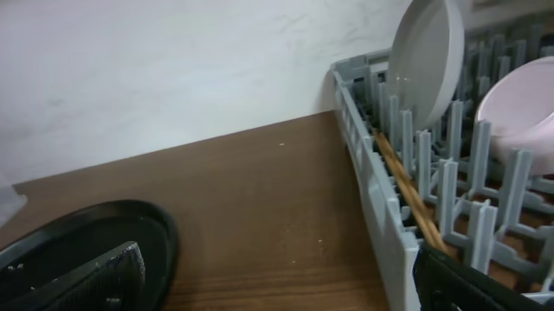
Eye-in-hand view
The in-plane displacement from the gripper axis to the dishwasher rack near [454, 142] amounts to 0.212 m to the right and 0.053 m down.
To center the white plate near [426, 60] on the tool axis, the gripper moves 0.198 m to the right and 0.032 m up.
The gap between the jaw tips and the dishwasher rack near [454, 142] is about 0.322 m.
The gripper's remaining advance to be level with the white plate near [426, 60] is 0.317 m.
